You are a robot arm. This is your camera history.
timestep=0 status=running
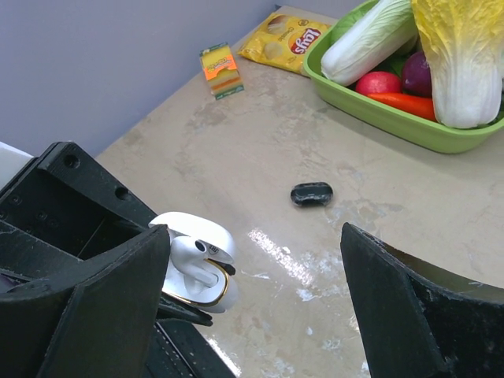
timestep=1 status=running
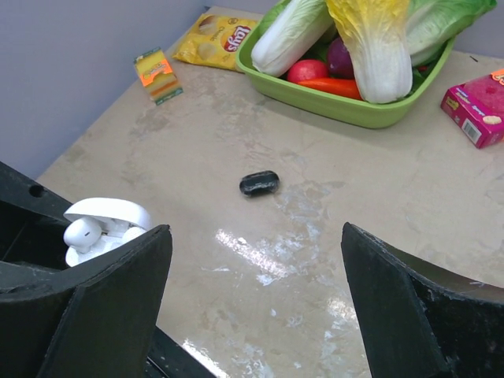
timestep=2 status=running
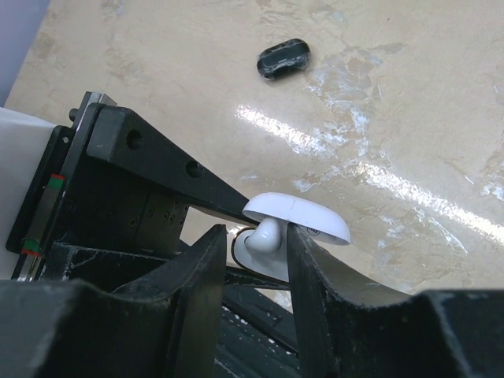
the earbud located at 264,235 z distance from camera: 139 mm
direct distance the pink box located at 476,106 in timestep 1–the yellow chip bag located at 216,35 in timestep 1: 564 mm
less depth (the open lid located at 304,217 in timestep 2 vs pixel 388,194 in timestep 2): The open lid located at 304,217 in timestep 2
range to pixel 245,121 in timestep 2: 405 mm
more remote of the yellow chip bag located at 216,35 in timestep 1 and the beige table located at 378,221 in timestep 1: The yellow chip bag
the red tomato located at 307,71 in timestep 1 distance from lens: 533 mm
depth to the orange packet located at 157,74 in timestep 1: 671 mm
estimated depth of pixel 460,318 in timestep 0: 61 mm
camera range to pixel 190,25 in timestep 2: 443 mm
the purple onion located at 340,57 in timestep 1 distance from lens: 500 mm
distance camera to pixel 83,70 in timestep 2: 499 mm
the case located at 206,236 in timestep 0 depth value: 149 mm
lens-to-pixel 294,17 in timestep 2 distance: 395 mm
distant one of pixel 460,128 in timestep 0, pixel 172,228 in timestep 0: Pixel 460,128 in timestep 0
